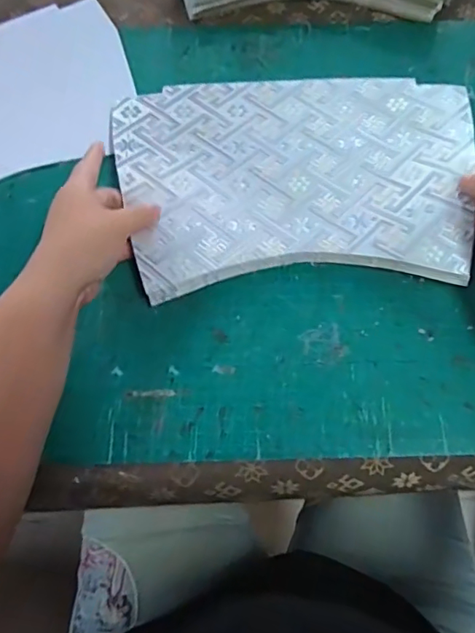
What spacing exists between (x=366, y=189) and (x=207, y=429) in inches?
9.71

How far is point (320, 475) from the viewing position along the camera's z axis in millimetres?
372

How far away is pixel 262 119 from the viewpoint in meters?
0.472

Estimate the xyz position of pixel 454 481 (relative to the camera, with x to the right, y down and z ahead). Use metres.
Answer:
(0.168, 0.128, 0.378)

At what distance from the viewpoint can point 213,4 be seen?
1.730 ft

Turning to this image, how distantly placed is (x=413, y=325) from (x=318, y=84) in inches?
10.24

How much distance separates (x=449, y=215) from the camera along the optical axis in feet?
1.323

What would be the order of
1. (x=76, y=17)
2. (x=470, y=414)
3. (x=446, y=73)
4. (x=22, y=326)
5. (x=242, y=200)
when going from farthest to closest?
(x=76, y=17) > (x=446, y=73) > (x=242, y=200) > (x=470, y=414) > (x=22, y=326)

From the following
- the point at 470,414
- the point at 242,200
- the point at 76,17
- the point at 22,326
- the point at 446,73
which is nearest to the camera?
the point at 22,326

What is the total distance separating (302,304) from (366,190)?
12.1cm

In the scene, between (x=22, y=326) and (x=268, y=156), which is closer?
(x=22, y=326)

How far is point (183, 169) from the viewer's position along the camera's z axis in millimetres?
452

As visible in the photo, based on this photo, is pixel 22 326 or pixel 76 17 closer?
pixel 22 326

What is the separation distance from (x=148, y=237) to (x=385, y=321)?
0.671ft

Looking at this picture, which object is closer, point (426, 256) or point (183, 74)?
point (426, 256)

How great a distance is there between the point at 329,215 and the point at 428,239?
8.6 cm

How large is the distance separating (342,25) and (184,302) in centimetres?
35.5

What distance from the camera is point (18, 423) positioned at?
0.331 metres

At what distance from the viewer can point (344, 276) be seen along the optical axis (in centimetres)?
41.5

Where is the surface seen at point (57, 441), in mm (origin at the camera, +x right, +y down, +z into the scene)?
(-137, 95, 396)

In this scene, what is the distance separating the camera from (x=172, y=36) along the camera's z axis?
530 mm

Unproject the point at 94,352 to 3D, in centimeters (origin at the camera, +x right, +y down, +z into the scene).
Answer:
(-11.3, 2.9, 40.9)

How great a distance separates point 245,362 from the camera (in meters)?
0.398
